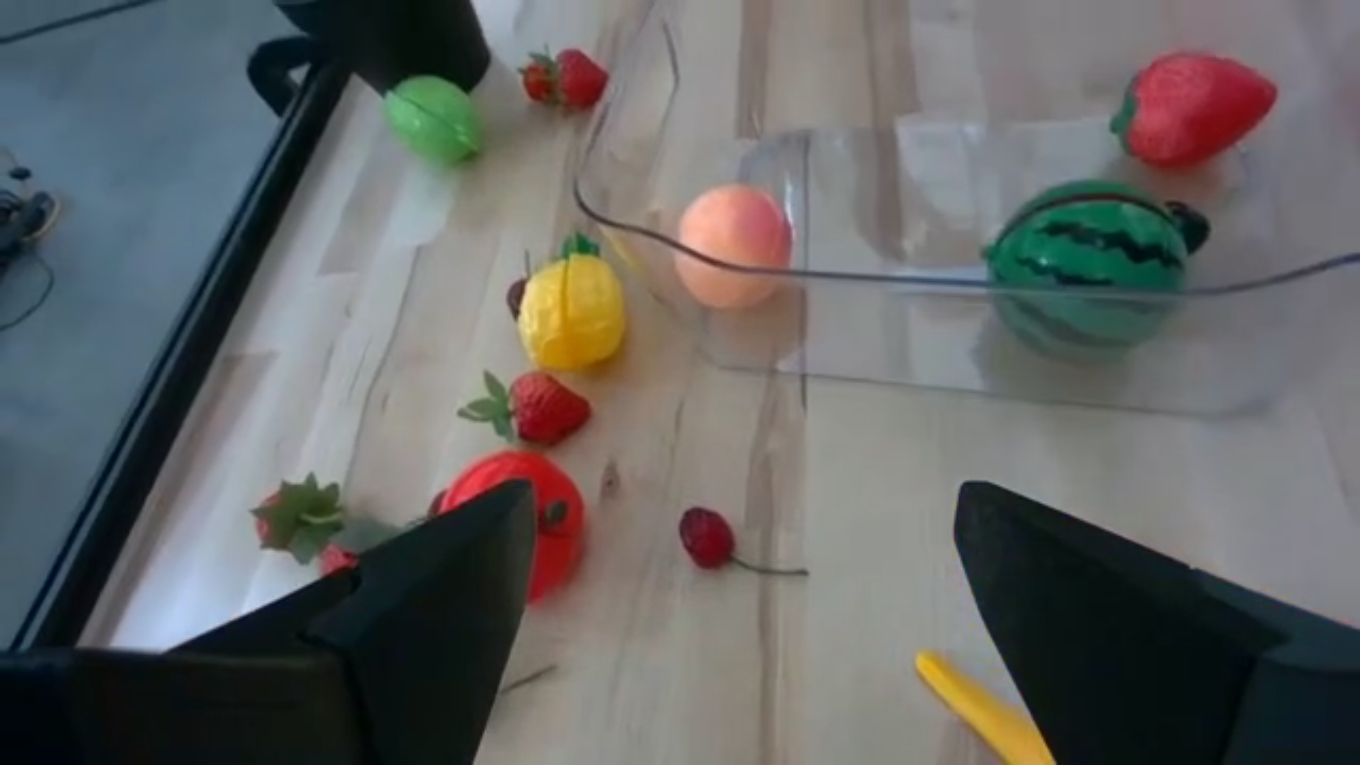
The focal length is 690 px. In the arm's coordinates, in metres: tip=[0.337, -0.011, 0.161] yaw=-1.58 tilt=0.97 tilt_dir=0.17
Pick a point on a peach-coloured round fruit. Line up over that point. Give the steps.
Peach-coloured round fruit: pixel (732, 243)
Going straight down, the gripper lands at: (834, 693)
Error right in the image ≈ -0.018 m
Error up in the image ≈ 0.165 m
Image right, in the arm's axes = (cos(yaw), sin(yaw)) = (cos(-1.58), sin(-1.58)) = (-0.009, -1.000)
Image up, in the arm's axes = (-sin(yaw), cos(yaw)) = (1.000, -0.009)
Move = error right × image right + error up × image up = -0.018 × (-0.009, -1.000) + 0.165 × (1.000, -0.009) = (0.165, 0.017) m
Goal = tip + move = (0.337, -0.011) + (0.165, 0.017) = (0.502, 0.006) m
Distance to move = √(0.165² + 0.017²) = 0.166 m
Lined up to begin with (within 0.02 m)? 0.166 ≥ 0.02, so no
